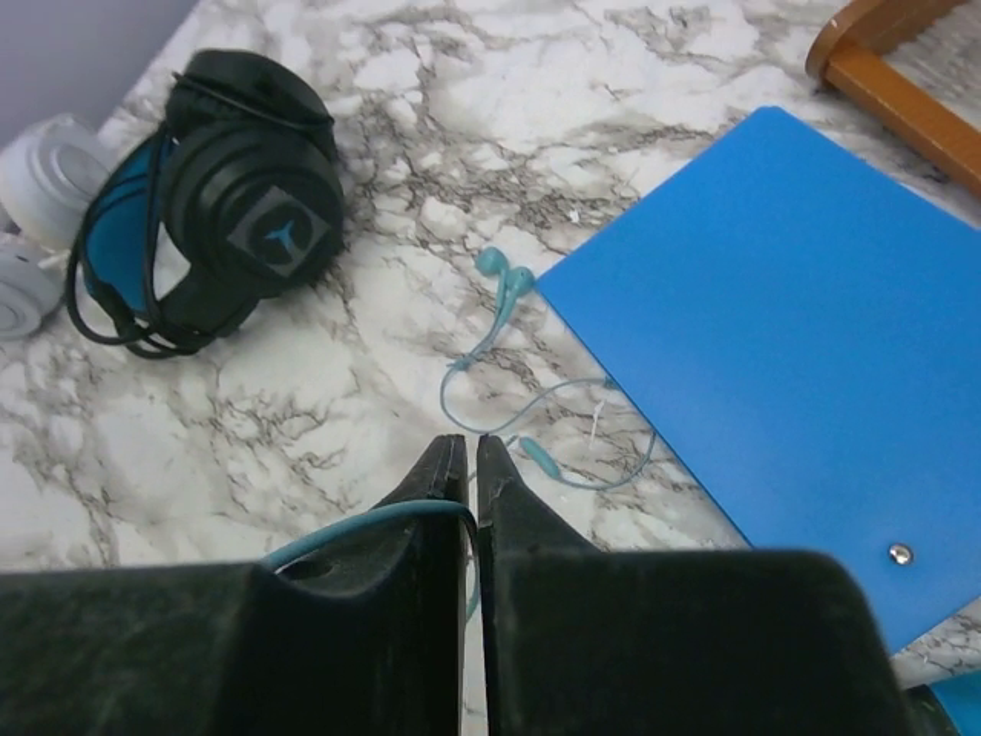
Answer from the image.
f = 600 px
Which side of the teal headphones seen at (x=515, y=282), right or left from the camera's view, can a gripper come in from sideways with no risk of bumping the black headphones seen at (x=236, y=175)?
Right
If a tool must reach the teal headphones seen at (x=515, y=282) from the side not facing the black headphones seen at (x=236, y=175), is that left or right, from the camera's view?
Right
